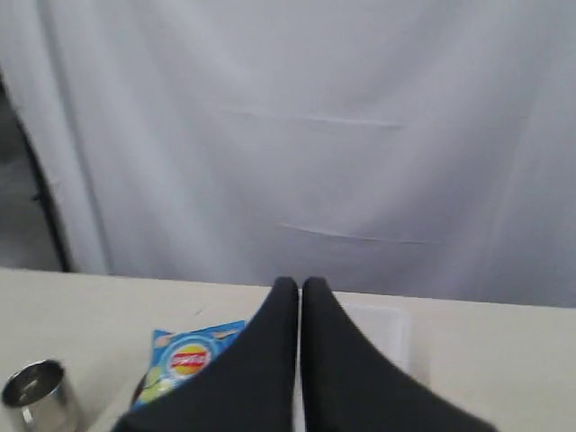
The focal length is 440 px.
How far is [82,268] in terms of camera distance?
3.836ft

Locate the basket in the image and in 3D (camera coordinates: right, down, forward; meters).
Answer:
[382,331], at (0.118, 0.164, 0.550)

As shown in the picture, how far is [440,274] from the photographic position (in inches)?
42.10

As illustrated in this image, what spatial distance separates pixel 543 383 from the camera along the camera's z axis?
1.720 ft

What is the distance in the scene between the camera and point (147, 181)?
1072 millimetres

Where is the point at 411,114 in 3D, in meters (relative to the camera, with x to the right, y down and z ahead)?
(0.252, -0.170, 0.904)

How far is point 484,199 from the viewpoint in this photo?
94.7cm

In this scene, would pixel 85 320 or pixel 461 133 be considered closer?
pixel 85 320

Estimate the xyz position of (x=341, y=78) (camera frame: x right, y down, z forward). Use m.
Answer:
(0.109, -0.242, 0.898)

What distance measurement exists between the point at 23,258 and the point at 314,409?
1.490m

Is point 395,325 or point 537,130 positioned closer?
point 395,325

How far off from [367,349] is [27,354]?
72.5 centimetres

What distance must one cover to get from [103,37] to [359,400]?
101.2 cm

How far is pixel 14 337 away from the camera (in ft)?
2.271

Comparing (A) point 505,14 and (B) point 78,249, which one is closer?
(A) point 505,14

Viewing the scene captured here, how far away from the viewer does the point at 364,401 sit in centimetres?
6.2

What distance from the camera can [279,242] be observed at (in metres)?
1.128

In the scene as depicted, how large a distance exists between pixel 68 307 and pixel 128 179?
39.8cm
